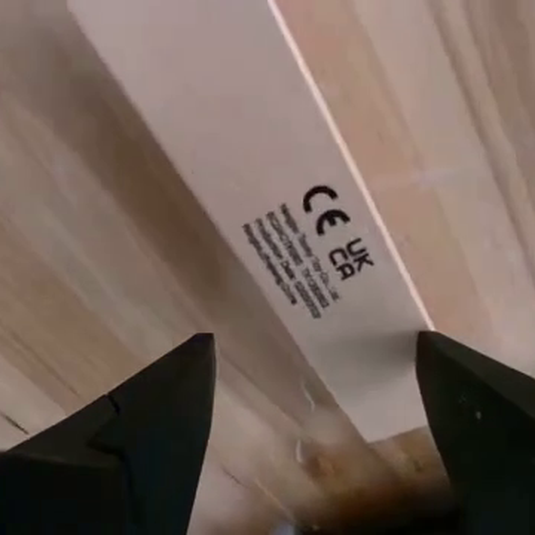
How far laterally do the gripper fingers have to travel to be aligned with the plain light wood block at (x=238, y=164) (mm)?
left by 18 millimetres
